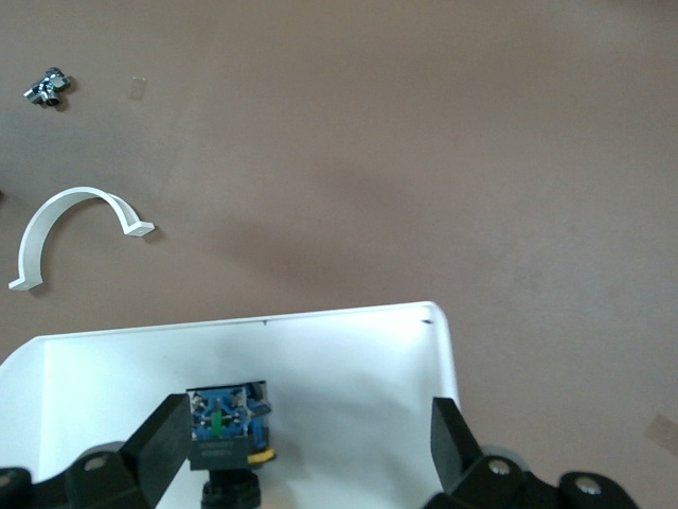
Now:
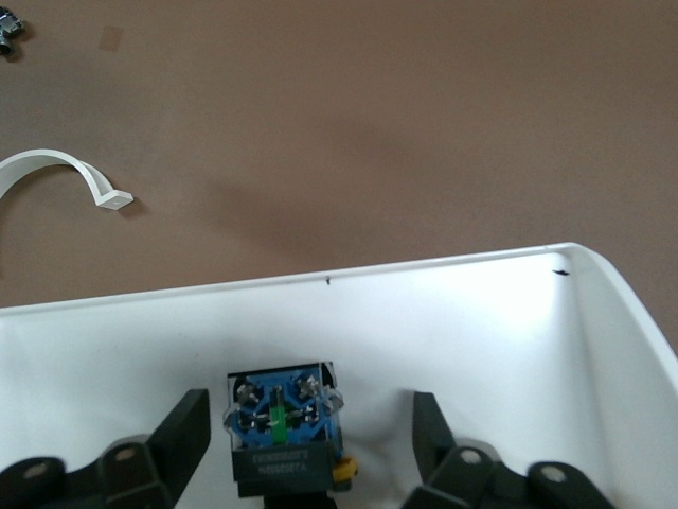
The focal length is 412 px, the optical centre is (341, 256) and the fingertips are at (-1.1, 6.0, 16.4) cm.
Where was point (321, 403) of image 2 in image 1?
[243, 411]
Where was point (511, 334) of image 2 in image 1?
[382, 367]
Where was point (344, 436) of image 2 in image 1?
[272, 432]
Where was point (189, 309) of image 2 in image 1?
[170, 339]
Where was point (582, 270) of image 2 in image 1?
[435, 322]
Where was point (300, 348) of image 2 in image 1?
[245, 369]
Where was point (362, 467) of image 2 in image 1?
[283, 453]
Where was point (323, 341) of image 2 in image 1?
[261, 366]
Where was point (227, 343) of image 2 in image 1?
[196, 364]
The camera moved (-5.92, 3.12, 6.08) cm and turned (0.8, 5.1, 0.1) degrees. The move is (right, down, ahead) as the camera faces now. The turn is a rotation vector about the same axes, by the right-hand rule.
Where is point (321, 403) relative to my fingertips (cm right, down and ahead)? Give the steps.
Same point in image 1: (243, 411)
Lens distortion: small
With the camera's turn undone = (243, 411) rotated by (-0.8, -5.1, -0.1) degrees = (203, 422)
Parallax in x = 203 − 321 = -118 px
Pixels from centre = 203 − 341 = -138 px
Depth = (focal length × move right − pixels from centre × move ahead) ÷ parallax = (412 × (-5.92) − (-138) × 6.08) ÷ (-118) = (-2439.04 − (-839.04)) ÷ (-118) = -1600 ÷ (-118) = 13.6 cm
Right of the camera = (x − centre x) × depth ÷ focal length = (321 − 341) × 13.6 ÷ 412 = -0.7 cm
Down from the camera = (y − centre y) × depth ÷ focal length = (403 − 256) × 13.6 ÷ 412 = 4.9 cm
From the fingertips = (right, down, depth) − fingertips = (-0.7, 4.9, 13.6) − (-1.1, 6.0, 16.4) = (0.4, -1.1, -2.8) cm
Between the fingers? maybe
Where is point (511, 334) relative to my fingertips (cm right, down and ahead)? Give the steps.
Same point in image 1: (382, 367)
Lens distortion: small
With the camera's turn undone = (382, 367) rotated by (-0.8, -5.1, -0.1) degrees = (345, 373)
Parallax in x = 345 − 511 = -166 px
Pixels from centre = 345 − 341 = 4 px
Depth = (focal length × move right − pixels from centre × move ahead) ÷ parallax = (412 × (-5.92) − 4 × 6.08) ÷ (-166) = (-2439.04 − 24.32) ÷ (-166) = -2463.36 ÷ (-166) = 14.8 cm
Right of the camera = (x − centre x) × depth ÷ focal length = (511 − 341) × 14.8 ÷ 412 = 6.1 cm
Down from the camera = (y − centre y) × depth ÷ focal length = (334 − 256) × 14.8 ÷ 412 = 2.8 cm
From the fingertips = (right, down, depth) − fingertips = (6.1, 2.8, 14.8) − (-1.1, 6.0, 16.4) = (7.2, -3.2, -1.6) cm
Between the fingers? no
